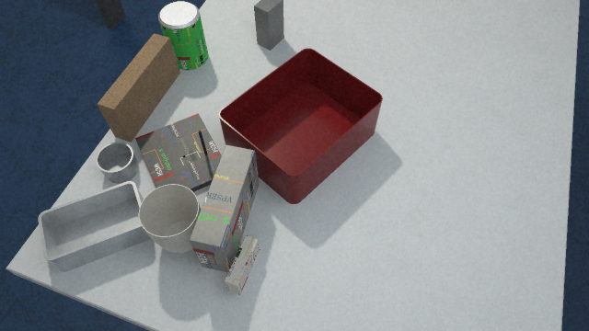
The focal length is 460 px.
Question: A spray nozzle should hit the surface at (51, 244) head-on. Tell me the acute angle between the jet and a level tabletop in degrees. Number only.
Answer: 0

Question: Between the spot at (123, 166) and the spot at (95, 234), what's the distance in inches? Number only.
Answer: 4.9

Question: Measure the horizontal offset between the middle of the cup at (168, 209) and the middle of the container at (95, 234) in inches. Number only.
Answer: 4.9

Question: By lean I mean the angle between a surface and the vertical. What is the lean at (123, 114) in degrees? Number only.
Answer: 0

